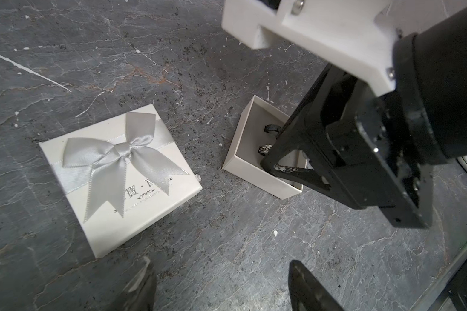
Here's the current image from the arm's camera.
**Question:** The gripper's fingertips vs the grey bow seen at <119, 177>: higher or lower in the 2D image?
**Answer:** Lower

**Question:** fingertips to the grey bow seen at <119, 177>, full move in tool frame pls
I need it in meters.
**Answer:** Left by 0.07 meters, then up by 0.02 meters, then forward by 0.05 meters

